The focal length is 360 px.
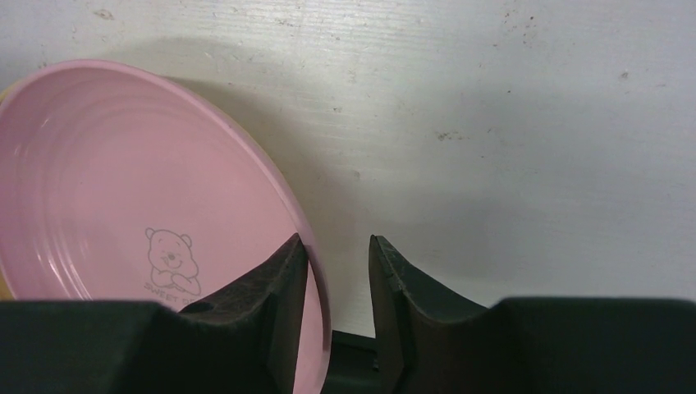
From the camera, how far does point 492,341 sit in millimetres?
35

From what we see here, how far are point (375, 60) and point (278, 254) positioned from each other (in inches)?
3.75

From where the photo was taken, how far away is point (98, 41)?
0.175m

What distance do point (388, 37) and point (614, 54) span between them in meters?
0.090

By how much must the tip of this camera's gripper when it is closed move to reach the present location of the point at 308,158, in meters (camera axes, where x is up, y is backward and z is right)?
(0.037, -0.026, -0.015)

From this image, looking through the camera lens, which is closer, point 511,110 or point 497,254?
point 511,110

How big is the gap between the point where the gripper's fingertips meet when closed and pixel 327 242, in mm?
39

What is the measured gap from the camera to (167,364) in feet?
0.117

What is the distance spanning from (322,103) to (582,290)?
0.154 m

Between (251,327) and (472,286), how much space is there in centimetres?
14.8

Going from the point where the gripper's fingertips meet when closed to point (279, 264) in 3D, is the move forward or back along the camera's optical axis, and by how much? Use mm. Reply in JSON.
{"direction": "back", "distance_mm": 44}

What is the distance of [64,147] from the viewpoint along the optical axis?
7.21 inches

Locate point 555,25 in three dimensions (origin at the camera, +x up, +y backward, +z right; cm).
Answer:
(6.8, -14.0, 8.3)

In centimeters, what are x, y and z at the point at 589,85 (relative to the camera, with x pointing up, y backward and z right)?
(4.5, -14.4, 10.0)

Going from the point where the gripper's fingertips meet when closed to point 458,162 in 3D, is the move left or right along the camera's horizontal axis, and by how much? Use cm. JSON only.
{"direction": "right", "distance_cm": 5.5}

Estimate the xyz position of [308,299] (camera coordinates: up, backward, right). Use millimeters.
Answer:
(-45, -155, -16)

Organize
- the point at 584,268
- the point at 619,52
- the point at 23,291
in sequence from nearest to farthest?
the point at 619,52
the point at 584,268
the point at 23,291

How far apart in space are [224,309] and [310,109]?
0.378 feet

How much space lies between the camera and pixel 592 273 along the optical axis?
0.550 feet

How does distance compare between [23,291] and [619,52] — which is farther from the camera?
[23,291]

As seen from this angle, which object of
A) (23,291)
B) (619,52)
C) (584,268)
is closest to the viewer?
(619,52)

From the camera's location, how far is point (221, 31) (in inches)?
6.44

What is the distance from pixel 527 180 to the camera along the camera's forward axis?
160 millimetres

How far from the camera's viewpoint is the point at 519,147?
0.156 m

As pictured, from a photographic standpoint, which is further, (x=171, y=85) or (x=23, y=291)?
(x=23, y=291)

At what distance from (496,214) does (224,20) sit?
15.5 centimetres

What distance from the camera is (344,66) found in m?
0.159
